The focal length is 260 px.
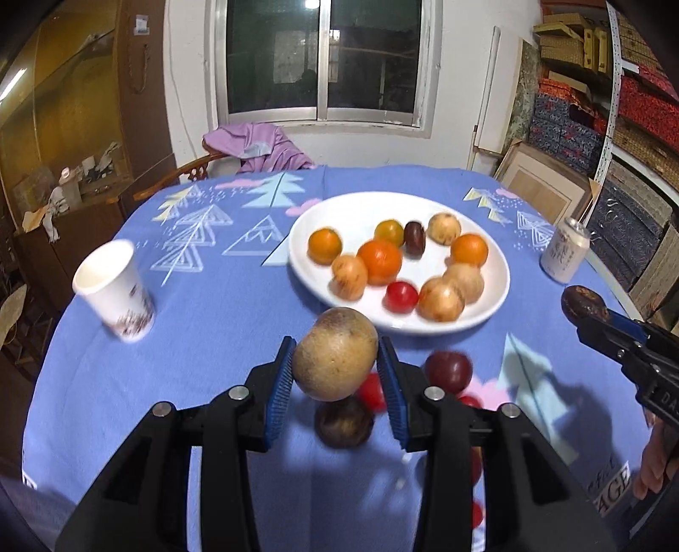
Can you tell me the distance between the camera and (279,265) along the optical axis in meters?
0.297

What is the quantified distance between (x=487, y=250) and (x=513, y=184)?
1.300 m

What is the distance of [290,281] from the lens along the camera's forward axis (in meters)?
0.278

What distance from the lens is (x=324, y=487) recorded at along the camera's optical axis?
134mm

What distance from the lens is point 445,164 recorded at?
1.322 metres

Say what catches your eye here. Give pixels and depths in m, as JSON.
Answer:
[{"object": "tan round fruit", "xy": [335, 354], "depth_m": 0.098}]

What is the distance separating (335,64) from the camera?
101.1cm

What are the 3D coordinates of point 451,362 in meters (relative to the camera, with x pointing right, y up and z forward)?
(0.085, -0.061, 0.172)

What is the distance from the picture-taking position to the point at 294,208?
39.4 centimetres

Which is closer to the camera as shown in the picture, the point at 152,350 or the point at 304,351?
the point at 304,351

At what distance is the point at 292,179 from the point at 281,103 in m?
1.031

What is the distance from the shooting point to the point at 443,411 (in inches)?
2.57

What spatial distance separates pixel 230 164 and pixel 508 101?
160.3 centimetres

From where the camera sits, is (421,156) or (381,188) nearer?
(381,188)

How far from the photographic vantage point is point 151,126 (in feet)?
2.654

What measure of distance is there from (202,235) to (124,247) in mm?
157

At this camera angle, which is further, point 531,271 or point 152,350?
point 531,271

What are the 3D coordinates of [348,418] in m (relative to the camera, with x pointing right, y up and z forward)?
(0.008, -0.089, 0.151)
